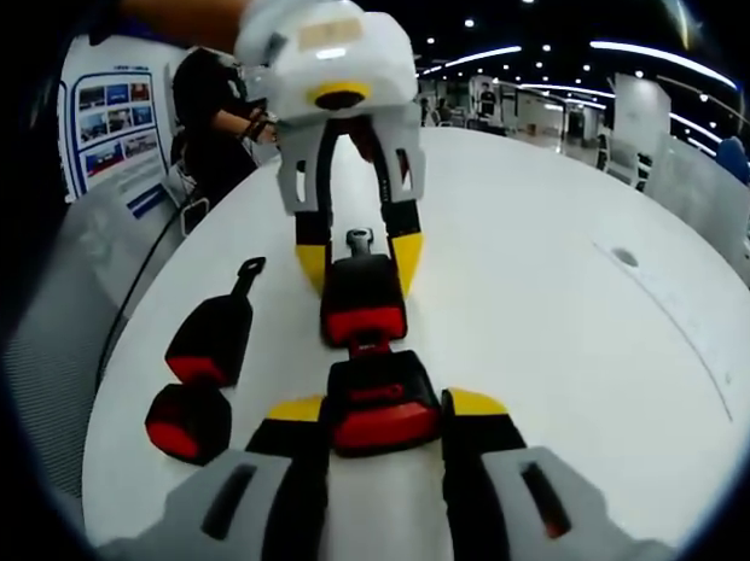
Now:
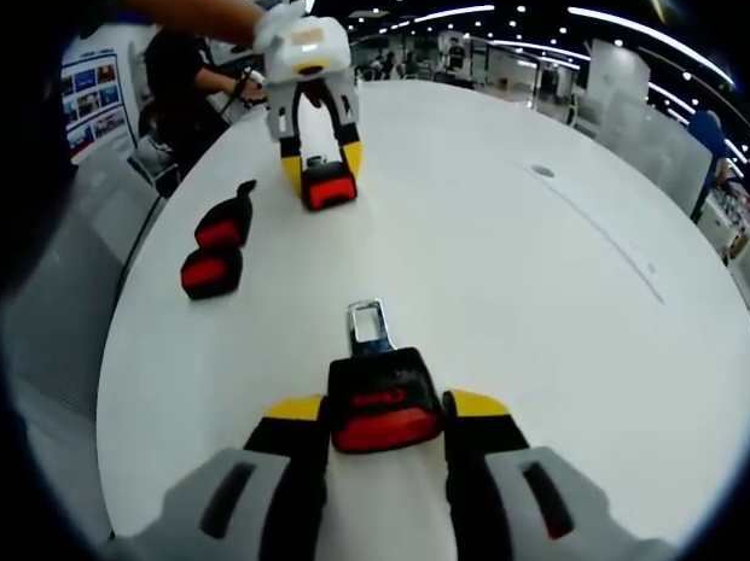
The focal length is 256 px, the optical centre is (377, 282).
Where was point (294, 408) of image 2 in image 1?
on the gripper
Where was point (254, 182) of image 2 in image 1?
[262, 262]
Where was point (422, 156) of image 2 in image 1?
[491, 239]
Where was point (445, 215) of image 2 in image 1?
[541, 364]
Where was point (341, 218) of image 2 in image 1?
hidden
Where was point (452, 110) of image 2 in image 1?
[503, 165]
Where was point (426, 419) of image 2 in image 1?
on the gripper
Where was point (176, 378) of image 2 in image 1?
hidden
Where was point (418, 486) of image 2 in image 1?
moved
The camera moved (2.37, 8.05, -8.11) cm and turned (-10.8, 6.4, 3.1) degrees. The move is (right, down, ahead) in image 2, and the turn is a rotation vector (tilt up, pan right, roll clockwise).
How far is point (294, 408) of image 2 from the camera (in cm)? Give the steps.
Match in image 1: it moves with the camera, so can't triangulate
Depth by eye ≈ 8.7 cm
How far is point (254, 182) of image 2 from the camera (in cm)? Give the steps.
Match in image 1: (262, 262)
Lens distortion: too large to triangulate
Depth by eye ≈ 30.1 cm
